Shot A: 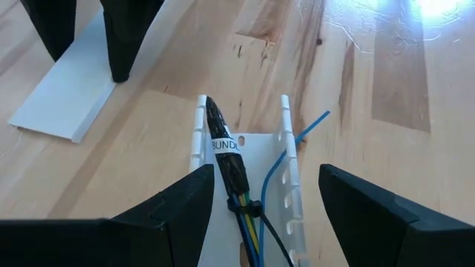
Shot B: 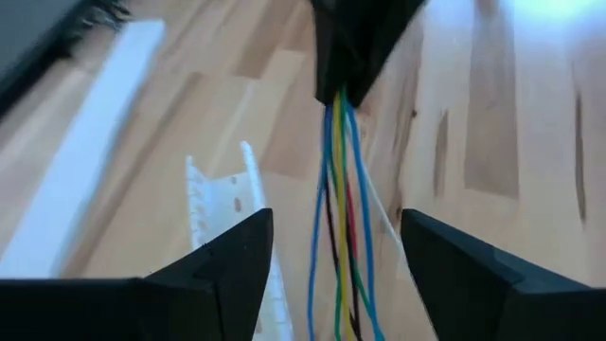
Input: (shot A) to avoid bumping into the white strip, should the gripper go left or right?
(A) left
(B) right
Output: (B)
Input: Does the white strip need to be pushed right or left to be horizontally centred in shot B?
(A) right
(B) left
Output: (A)
